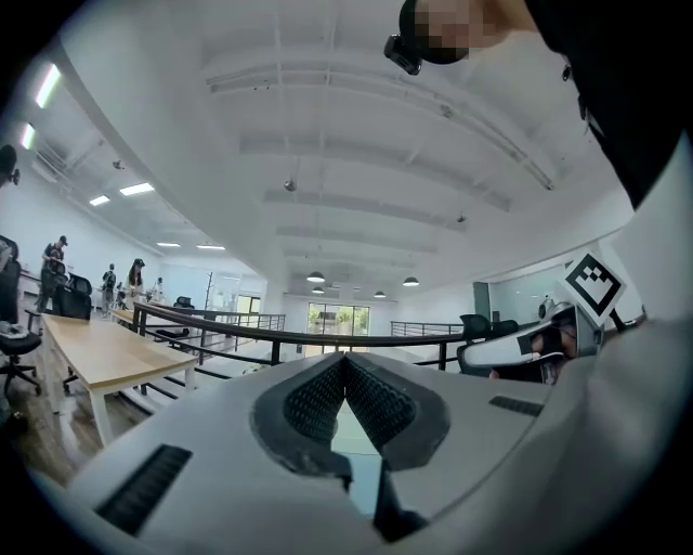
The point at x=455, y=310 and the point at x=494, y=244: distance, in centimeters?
Around 256.4 centimeters

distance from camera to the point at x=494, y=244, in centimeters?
Around 343.0 centimeters

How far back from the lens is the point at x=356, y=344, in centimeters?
Around 120.1 centimeters

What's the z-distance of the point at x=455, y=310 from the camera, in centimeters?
Around 493.9 centimeters

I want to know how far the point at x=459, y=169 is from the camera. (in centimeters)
Around 236.3 centimeters

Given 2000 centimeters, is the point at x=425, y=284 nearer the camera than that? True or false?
True

